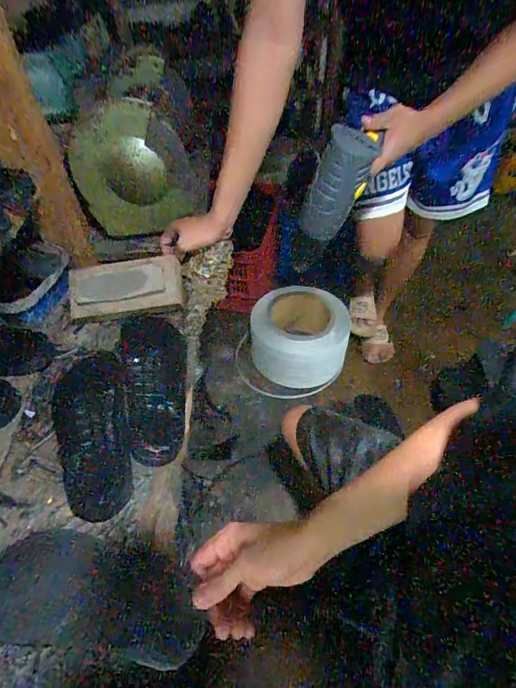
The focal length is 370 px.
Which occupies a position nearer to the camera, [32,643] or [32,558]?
[32,643]

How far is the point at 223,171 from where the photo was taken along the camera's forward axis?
580mm

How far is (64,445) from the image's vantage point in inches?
19.69

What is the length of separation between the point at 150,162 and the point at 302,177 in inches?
11.97

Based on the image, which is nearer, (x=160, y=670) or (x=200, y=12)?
(x=200, y=12)

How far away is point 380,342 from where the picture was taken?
1.329m

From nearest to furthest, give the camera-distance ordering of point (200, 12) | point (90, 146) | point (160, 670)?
1. point (200, 12)
2. point (160, 670)
3. point (90, 146)

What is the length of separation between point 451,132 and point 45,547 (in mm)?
967

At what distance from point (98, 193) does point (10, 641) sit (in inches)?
28.06

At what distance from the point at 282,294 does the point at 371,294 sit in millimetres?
301

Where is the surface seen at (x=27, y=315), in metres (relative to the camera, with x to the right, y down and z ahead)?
(-0.373, -0.047, 0.601)

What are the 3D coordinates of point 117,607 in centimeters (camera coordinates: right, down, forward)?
(-14.4, 26.9, 37.9)

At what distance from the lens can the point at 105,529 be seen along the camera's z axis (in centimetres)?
44.2

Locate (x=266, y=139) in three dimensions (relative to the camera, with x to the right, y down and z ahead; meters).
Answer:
(0.011, -0.274, 0.499)

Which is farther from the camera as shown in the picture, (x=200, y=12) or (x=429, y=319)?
(x=429, y=319)

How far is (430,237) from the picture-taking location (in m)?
1.038

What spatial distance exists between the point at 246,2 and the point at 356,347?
3.859 feet

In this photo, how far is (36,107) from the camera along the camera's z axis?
24.49 inches

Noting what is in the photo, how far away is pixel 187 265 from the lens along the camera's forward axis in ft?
2.166

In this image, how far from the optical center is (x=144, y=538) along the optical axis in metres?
0.436

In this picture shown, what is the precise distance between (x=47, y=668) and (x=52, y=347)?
0.423 m

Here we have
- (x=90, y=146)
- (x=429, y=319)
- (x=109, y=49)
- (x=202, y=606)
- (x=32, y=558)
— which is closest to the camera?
(x=202, y=606)

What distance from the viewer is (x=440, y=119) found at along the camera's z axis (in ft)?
2.000
